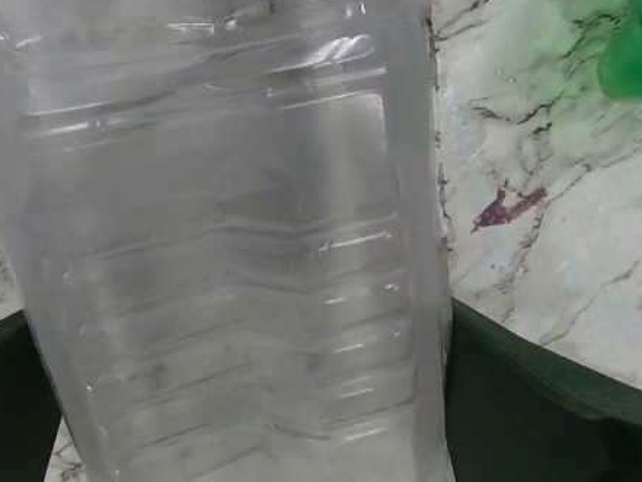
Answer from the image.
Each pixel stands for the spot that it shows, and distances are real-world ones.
The distance of the spot at pixel (184, 363) from the spot at pixel (160, 291) is about twenty-one millimetres.
Ranking the spot at pixel (350, 28) and the spot at pixel (629, 273) by depth, the farther comes out as the spot at pixel (629, 273).
Seen from the camera, of the spot at pixel (443, 165) and the spot at pixel (111, 169) the further one is the spot at pixel (443, 165).
